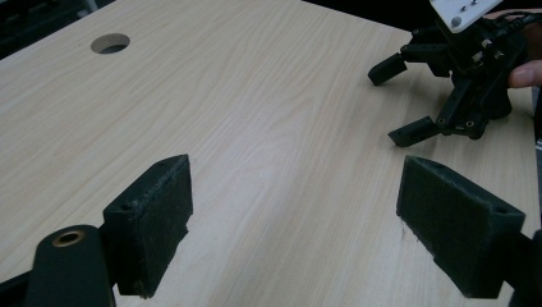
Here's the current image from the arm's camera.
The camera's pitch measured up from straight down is 36°.
